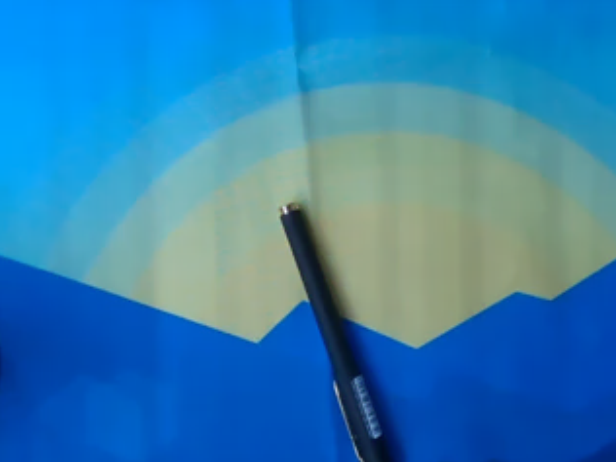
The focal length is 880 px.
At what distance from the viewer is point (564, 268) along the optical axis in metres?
0.425

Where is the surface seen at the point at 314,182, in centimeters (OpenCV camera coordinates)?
(0.3, -2.4, 42.4)

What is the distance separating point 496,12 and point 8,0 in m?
0.234

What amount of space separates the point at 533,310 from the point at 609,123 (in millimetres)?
98

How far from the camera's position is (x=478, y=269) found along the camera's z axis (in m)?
0.424

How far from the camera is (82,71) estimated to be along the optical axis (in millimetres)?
424

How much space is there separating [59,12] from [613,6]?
0.875ft

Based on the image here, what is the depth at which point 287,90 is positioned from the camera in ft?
1.393

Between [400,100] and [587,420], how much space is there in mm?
178

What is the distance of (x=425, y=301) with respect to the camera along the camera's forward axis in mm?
424

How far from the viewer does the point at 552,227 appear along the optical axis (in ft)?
1.394

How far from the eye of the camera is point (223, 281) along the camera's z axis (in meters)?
0.423

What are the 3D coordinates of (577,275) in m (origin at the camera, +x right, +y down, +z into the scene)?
(0.130, 0.022, 0.424)

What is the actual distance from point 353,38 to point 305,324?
0.140m

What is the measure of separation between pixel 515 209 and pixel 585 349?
75 mm

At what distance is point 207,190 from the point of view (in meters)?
0.424

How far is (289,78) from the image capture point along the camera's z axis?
16.72 inches

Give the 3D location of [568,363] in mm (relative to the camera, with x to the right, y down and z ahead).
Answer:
(125, 64, 424)
